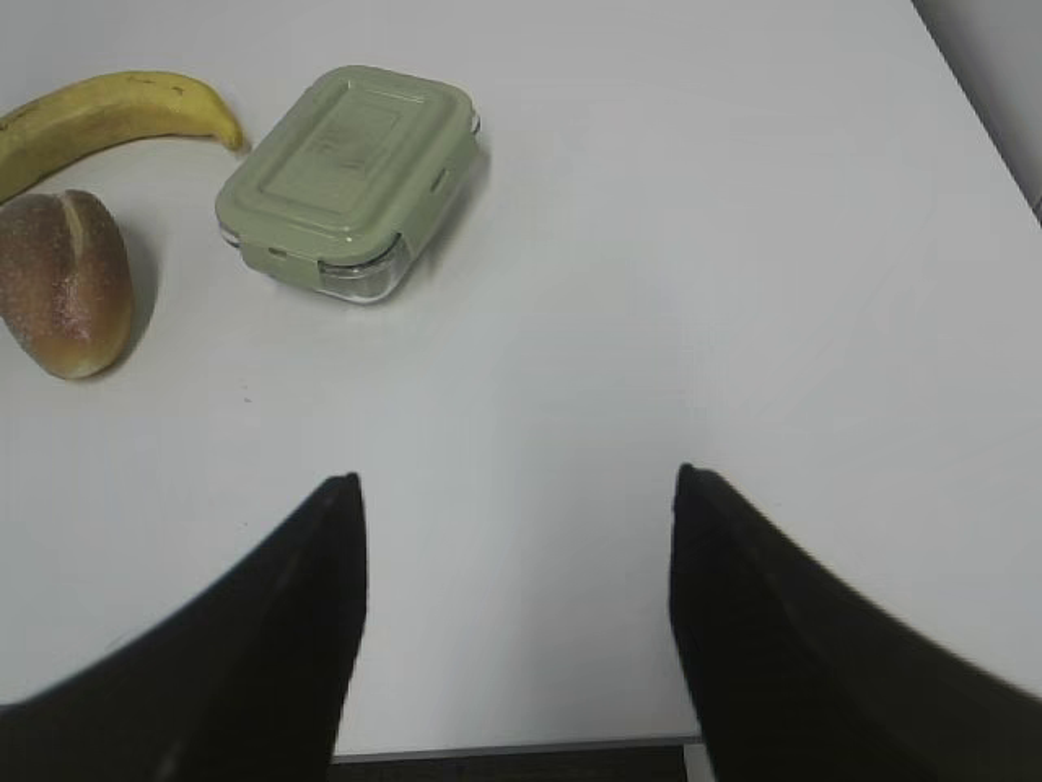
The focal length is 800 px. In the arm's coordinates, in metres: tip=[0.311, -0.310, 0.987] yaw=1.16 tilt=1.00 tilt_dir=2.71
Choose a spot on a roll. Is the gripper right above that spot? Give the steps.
Roll: pixel (67, 279)
Where the gripper would land: (490, 744)
Offset right in the picture ≈ -0.205 m
Offset up in the picture ≈ 0.206 m
Picture right, in the arm's axes = (cos(yaw), sin(yaw)) = (cos(1.16), sin(1.16)) = (0.399, 0.917)
Picture up, in the arm's axes = (-sin(yaw), cos(yaw)) = (-0.917, 0.399)
Move = offset right * picture right + offset up * picture up = -0.205 * (0.399, 0.917) + 0.206 * (-0.917, 0.399) = (-0.271, -0.106) m
New position = tip + move = (0.311, -0.310) + (-0.271, -0.106) = (0.040, -0.416) m
Distance to move = sqrt((-0.271)^2 + (-0.106)^2) = 0.291 m
Lined up (within 0.02 m)? 0.291 >= 0.02, so no
